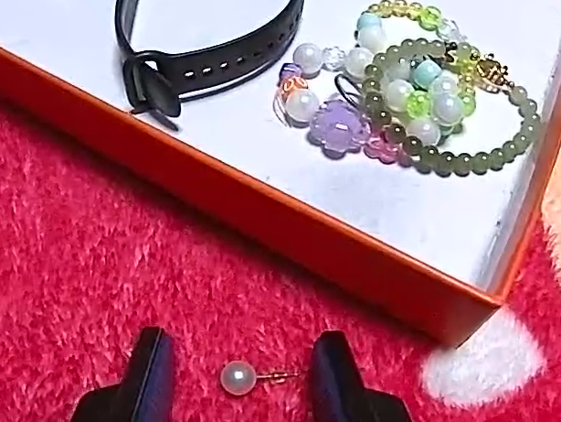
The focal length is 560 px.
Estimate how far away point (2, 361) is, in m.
0.128
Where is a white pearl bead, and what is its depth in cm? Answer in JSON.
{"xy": [300, 105], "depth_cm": 16.2}
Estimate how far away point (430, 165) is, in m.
0.154
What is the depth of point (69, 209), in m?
0.155
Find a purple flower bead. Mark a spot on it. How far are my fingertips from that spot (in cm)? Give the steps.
Where the fingertips would meet: pixel (243, 350), depth ≈ 12.9 cm
Purple flower bead: pixel (340, 126), depth ≈ 15.5 cm
Forward = object depth − fingertip depth = 15.5 − 12.9 = 2.6 cm
Right of the fingertips ≈ 2.7 cm
Down from the fingertips ≈ -5.6 cm
Straight-line distance = √(forward² + right² + down²) = √(2.6² + 2.7² + (-5.6)²) = 6.7 cm
